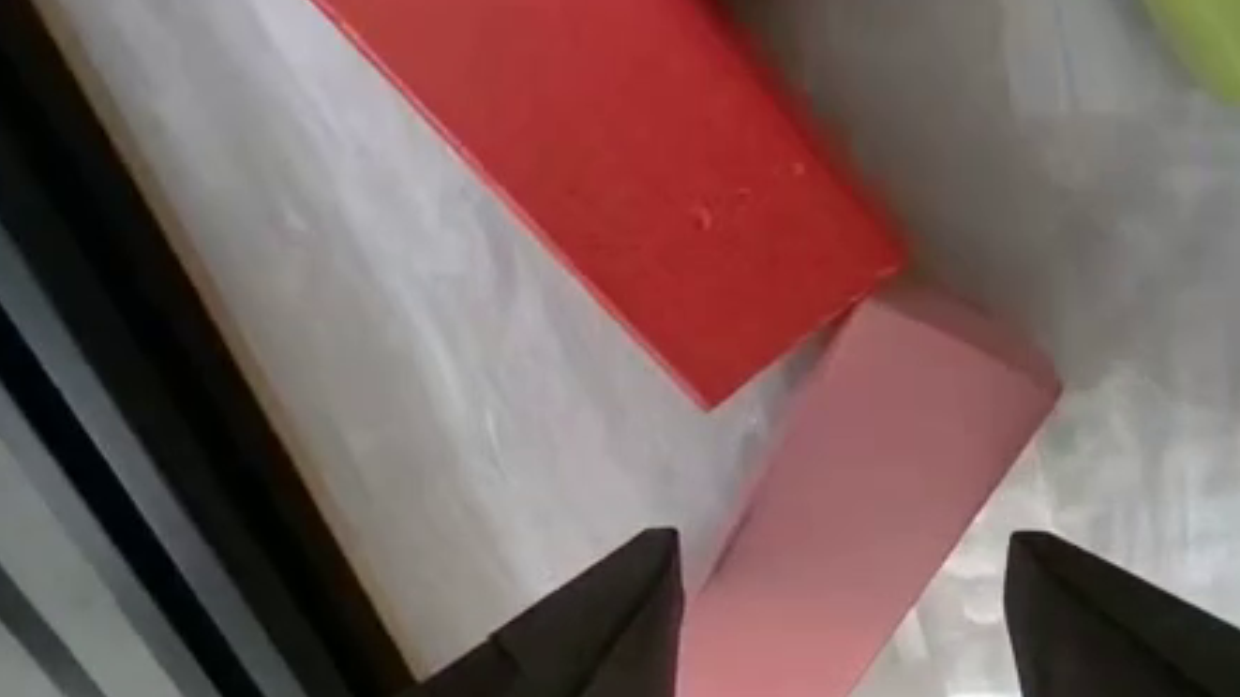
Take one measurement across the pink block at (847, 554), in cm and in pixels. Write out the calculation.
Physical span ≈ 2.5 cm
Opposite edges: (754, 488), (915, 602)
Span in pixels = √((915 - 754)² + (602 - 488)²) = 197 px
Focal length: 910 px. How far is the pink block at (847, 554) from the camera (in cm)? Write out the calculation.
Distance from the camera = focal length × physical span / span in pixels = 910 × 2.5 / 197 = 11.5 cm
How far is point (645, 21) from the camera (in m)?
0.09
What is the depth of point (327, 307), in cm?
11.8
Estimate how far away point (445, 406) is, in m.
0.12
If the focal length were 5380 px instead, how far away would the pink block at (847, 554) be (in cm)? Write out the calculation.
Distance from the camera = focal length × physical span / span in pixels = 5380 × 2.5 / 197 = 68.3 cm
